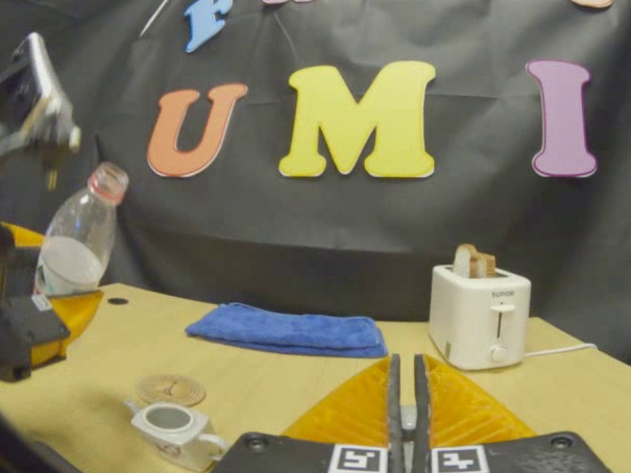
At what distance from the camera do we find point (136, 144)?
2.942 ft

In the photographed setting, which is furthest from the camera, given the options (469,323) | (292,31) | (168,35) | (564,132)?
(168,35)

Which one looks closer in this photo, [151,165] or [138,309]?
[138,309]

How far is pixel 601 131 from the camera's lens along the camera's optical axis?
18.13 inches

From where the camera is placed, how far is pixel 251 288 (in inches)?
30.07

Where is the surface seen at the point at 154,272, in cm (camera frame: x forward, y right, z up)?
(85.2, -45.2, -11.7)

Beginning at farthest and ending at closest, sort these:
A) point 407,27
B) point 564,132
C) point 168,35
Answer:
point 168,35 > point 407,27 > point 564,132

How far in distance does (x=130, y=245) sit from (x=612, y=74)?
4.363 feet

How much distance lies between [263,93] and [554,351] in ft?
2.974

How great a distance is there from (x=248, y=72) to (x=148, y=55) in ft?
1.762

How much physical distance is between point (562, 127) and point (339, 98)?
0.501 meters

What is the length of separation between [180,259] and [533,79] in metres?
0.954

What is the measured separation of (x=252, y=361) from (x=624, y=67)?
3.327 ft

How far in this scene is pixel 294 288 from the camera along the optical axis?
0.734 meters

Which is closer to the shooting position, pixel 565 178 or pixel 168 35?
pixel 565 178

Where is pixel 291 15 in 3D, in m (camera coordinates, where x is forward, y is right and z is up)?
(0.779, -0.124, 0.710)

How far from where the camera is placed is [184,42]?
918 millimetres

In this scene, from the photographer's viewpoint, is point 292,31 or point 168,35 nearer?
point 292,31

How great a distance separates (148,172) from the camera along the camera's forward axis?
2.831ft

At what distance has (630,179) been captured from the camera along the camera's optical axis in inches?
17.17

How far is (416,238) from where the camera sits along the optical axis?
64.2cm

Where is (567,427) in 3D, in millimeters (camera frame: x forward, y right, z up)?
(231, 245, -253)

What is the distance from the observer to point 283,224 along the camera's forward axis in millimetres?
732
